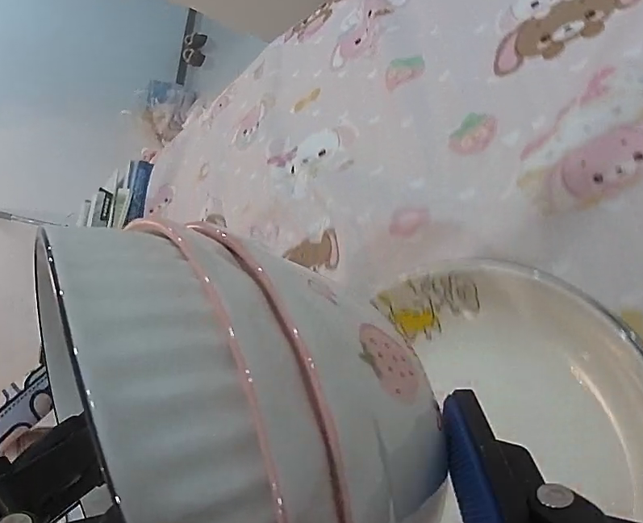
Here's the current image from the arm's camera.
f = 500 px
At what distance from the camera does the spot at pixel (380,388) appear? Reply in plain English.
The distance from the camera to the spot at pixel (380,388) is 97 millimeters.
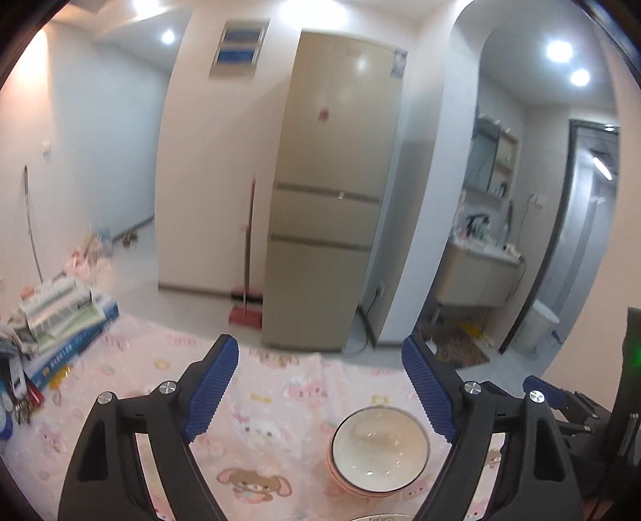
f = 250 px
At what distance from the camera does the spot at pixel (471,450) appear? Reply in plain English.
The distance from the camera to the spot at pixel (471,450) is 50 millimeters.
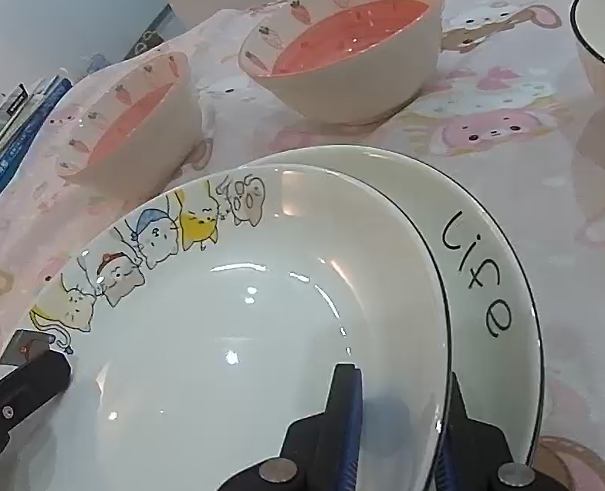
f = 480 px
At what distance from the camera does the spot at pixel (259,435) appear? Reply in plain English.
The distance from the camera to the spot at pixel (259,435) is 152 millimeters.
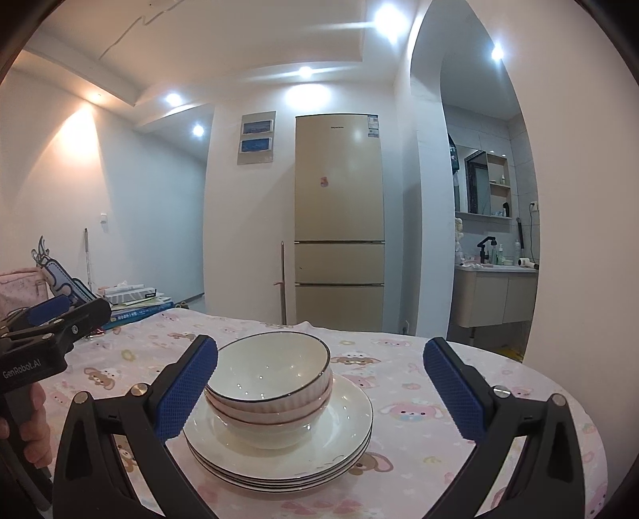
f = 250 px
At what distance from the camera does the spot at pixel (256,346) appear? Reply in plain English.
The distance from the camera to the spot at pixel (256,346) is 246 millimeters.
